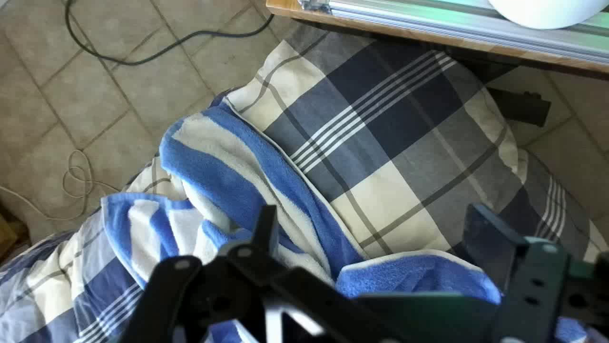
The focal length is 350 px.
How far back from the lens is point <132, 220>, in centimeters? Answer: 61.4
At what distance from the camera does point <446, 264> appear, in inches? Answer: 18.9
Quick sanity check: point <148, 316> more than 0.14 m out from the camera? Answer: no
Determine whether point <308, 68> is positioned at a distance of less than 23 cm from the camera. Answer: no
